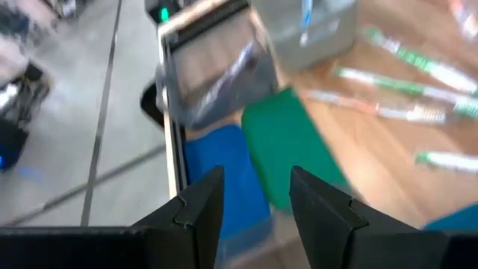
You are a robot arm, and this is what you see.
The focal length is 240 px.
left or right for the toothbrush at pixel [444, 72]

right

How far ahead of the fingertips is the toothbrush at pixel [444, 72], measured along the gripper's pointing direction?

22.9 cm

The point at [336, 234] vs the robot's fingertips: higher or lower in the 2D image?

lower

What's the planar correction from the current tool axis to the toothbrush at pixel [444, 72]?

right 25.6 cm, then up 2.8 cm

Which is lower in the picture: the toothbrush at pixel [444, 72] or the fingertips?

the fingertips

